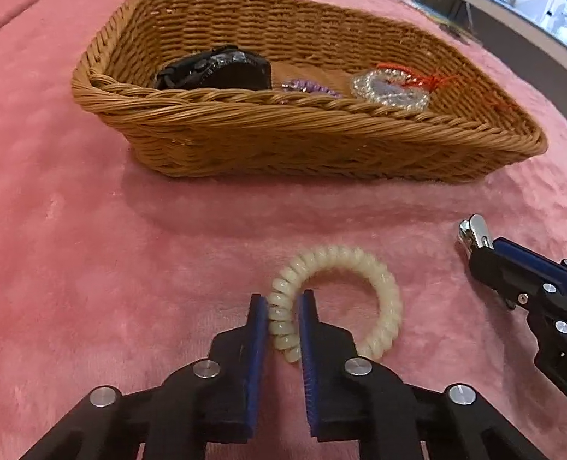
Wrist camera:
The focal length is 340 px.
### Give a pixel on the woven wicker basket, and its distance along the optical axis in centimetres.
(311, 143), 14.9 cm

